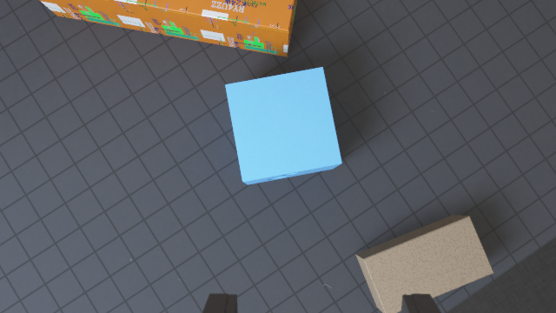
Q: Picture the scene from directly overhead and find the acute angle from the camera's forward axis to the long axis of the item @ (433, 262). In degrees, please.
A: 66°.
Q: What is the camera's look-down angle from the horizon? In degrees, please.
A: 84°.
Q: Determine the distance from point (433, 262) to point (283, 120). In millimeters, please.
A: 166 mm.
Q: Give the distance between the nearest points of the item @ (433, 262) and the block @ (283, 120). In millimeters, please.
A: 77 mm.
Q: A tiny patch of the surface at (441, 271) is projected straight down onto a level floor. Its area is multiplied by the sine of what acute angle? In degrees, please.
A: 90°.
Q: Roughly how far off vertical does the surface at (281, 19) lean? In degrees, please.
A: 90°.
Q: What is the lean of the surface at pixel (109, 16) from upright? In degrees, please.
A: 0°.
